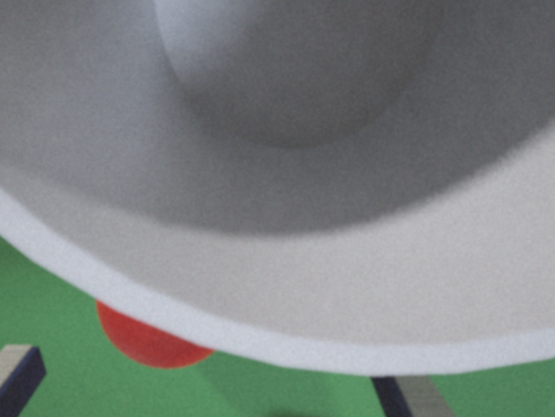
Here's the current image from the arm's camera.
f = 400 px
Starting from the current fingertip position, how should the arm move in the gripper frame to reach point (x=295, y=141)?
25 mm to the right, 49 mm up and 39 mm forward.
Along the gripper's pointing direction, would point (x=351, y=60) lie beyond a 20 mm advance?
Yep.
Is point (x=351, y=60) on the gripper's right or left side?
Right.
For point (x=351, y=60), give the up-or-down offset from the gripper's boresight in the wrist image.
70 mm up.
